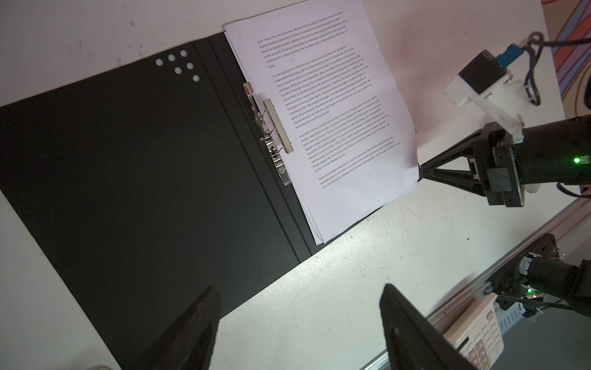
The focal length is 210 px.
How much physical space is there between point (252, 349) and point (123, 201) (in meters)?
0.24

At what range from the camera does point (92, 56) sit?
22.9cm

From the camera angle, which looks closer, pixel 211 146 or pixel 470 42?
pixel 211 146

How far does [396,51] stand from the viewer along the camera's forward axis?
345 millimetres

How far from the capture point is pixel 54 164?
22.0 centimetres

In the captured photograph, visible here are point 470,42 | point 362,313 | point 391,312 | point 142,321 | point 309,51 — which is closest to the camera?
point 391,312

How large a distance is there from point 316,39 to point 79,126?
12.21 inches

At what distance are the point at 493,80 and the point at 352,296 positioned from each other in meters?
0.31

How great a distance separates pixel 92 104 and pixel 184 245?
0.18 meters

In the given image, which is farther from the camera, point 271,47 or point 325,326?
point 325,326

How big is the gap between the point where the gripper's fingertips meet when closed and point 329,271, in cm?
23.8

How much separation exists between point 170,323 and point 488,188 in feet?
1.33

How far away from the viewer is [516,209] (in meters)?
0.43

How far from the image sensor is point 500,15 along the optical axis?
41.6cm

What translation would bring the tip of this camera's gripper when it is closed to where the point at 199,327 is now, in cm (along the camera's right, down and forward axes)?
(-3.5, -0.2, -1.9)

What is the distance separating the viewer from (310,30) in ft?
0.98

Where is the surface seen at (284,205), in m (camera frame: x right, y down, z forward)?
(-0.017, 0.030, 0.291)

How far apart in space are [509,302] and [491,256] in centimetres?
9.3

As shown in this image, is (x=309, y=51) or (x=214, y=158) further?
(x=309, y=51)

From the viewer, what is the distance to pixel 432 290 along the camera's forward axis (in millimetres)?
371

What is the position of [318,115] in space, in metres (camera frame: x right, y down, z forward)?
(0.033, -0.092, 0.305)

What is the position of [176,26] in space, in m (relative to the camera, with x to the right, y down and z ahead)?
(-0.147, -0.179, 0.253)

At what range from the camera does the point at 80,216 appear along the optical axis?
226 mm

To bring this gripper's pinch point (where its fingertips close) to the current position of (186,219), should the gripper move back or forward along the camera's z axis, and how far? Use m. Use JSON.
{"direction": "forward", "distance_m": 0.162}

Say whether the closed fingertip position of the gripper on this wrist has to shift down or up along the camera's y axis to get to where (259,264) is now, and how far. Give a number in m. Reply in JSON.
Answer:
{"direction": "down", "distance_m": 0.053}

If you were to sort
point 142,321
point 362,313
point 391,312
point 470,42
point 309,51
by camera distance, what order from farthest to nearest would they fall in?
point 470,42 > point 362,313 > point 309,51 > point 142,321 > point 391,312

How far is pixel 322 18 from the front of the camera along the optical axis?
0.30m
